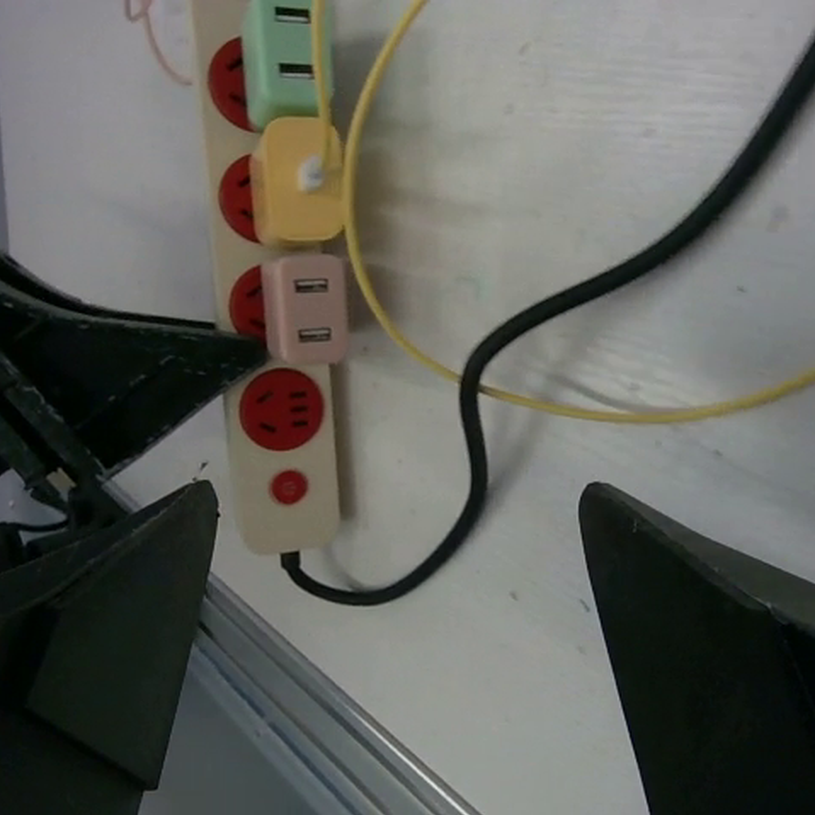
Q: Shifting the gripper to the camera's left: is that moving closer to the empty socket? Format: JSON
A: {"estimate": "yes"}
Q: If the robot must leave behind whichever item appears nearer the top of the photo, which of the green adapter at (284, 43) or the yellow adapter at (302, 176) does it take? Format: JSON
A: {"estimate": "the yellow adapter"}
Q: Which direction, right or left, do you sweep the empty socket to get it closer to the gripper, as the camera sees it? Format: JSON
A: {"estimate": "right"}
